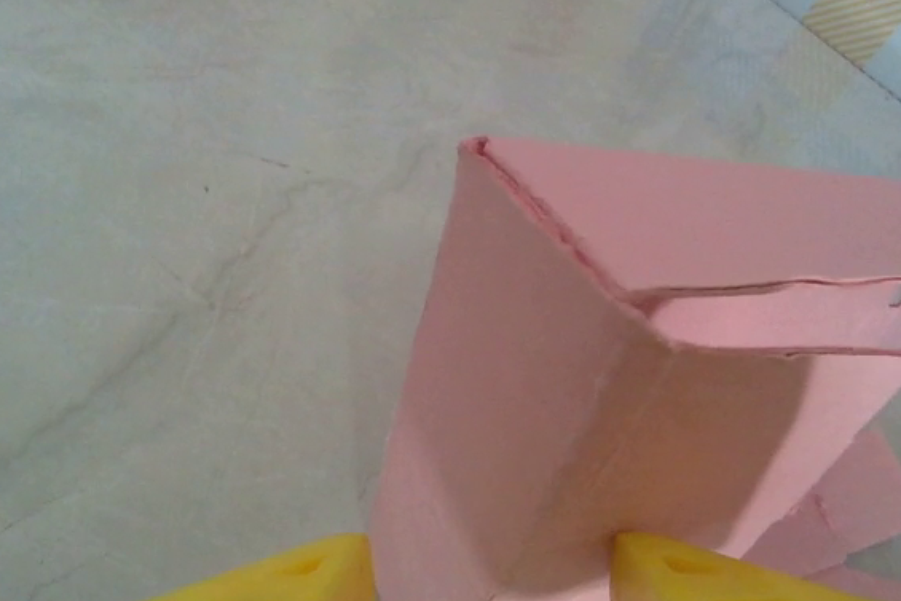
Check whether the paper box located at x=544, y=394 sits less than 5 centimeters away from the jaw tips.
yes
